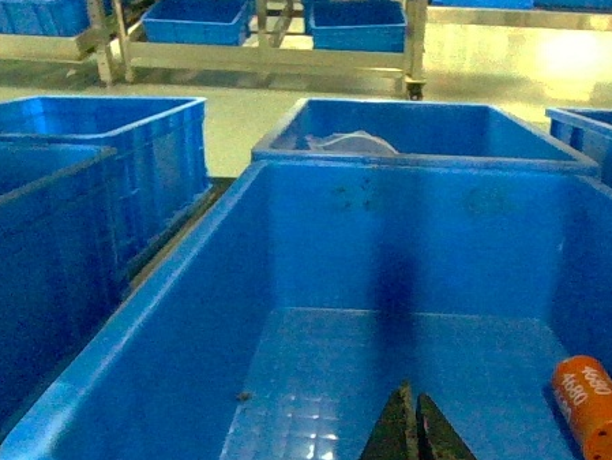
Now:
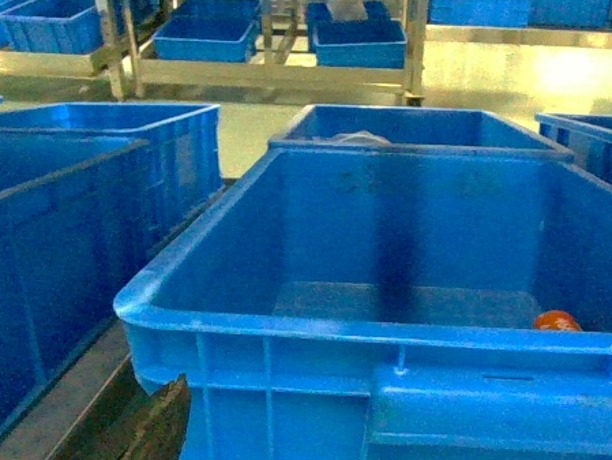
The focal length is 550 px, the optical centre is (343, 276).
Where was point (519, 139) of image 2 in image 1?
[532, 143]
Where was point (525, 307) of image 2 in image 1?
[541, 339]
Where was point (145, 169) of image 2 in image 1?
[115, 180]
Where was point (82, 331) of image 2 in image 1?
[35, 378]
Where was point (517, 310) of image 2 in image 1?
[532, 343]
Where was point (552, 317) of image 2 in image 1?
[577, 364]
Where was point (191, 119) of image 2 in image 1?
[172, 117]
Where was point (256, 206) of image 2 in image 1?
[233, 239]
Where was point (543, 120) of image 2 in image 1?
[554, 116]
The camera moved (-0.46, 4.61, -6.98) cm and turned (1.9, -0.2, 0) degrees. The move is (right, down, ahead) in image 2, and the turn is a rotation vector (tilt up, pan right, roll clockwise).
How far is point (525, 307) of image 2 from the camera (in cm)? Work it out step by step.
Match in image 1: (541, 339)
Lens distortion: small
Without the rotation = (541, 339) rotated by (-1.9, 0.2, 0) degrees = (544, 358)
Shift in y = 358 - 307 = 51 px
Pixels from centre = 358 - 276 = 82 px
Depth = (focal length * move down - pixels from centre * move ahead) / shift = (550 * 4.61 - 82 * (-6.98)) / 51 = (2535.5 - (-572.36)) / 51 = 3107.86 / 51 = 60.9 cm
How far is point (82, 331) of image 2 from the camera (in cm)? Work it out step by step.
Match in image 1: (35, 378)
Lens distortion: small
Without the rotation = (35, 378) rotated by (-1.9, 0.2, 0) degrees = (35, 397)
Shift in y = 397 - 331 = 66 px
Pixels from centre = 397 - 276 = 121 px
Depth = (focal length * move down - pixels from centre * move ahead) / shift = (550 * 4.61 - 121 * (-6.98)) / 66 = (2535.5 - (-844.58)) / 66 = 3380.08 / 66 = 51.2 cm
